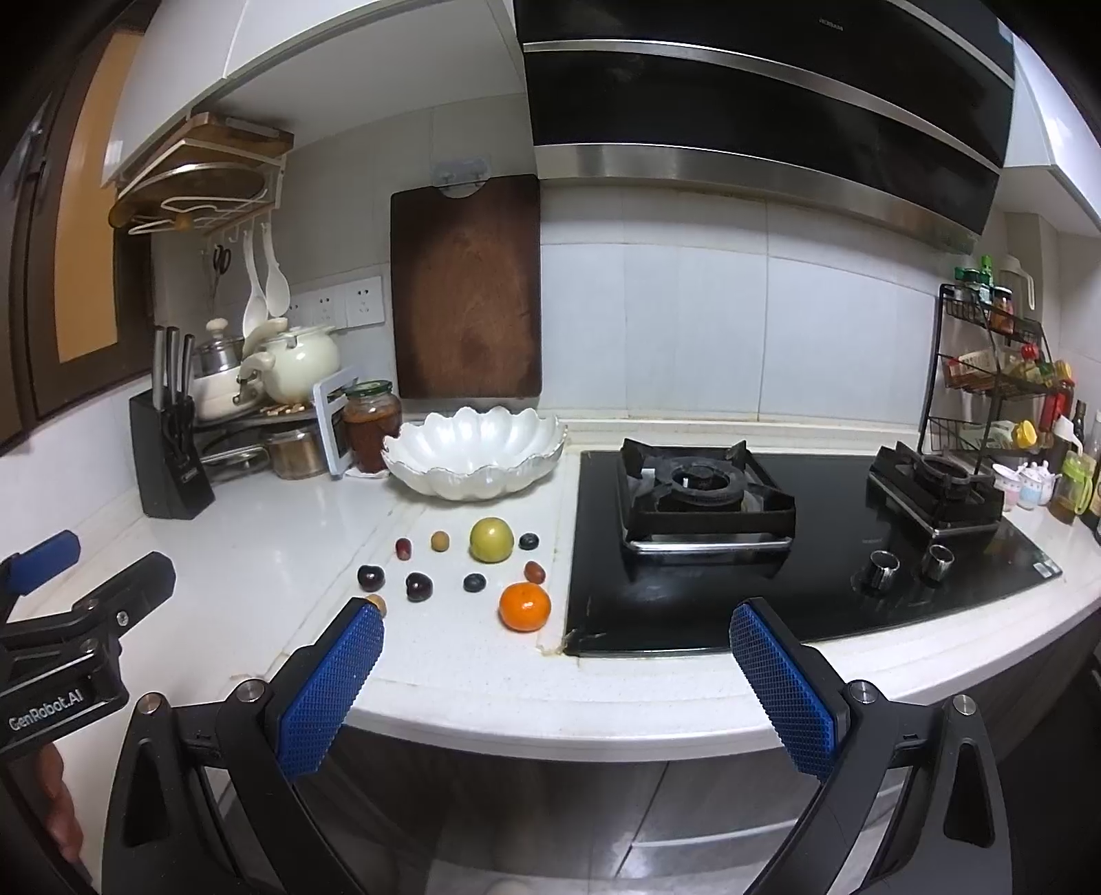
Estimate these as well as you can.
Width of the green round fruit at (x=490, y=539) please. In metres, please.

Roughly 0.048 metres.

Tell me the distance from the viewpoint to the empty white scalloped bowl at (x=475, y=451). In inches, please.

Roughly 28.4 inches.

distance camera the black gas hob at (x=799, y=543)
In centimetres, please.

Roughly 44.5 centimetres.

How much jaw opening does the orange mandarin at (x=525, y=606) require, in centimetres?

Roughly 4.5 centimetres.

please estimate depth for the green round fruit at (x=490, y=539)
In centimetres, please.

Roughly 43.7 centimetres.

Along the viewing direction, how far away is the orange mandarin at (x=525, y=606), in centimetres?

Roughly 34.6 centimetres.

